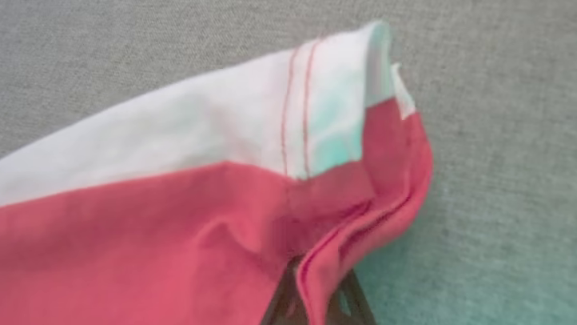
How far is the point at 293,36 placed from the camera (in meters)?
0.14

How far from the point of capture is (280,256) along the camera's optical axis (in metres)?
0.09

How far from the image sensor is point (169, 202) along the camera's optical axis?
10.4 cm

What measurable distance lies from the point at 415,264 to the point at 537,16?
0.09 metres

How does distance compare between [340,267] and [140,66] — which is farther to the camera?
[140,66]

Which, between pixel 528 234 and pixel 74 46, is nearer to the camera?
pixel 528 234

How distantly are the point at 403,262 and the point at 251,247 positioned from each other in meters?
0.04

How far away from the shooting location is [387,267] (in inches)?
3.70

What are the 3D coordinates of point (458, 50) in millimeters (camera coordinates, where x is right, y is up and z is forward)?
(51, 33, 122)

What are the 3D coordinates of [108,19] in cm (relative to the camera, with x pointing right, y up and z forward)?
(-7.6, 5.9, 18.3)

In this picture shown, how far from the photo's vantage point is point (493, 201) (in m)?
0.10

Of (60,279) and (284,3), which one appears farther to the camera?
(284,3)

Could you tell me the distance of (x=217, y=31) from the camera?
15.7cm

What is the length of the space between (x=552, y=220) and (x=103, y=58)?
0.548 feet

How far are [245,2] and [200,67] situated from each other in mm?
33

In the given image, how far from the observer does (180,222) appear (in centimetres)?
10.1

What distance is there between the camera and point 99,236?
0.11 meters
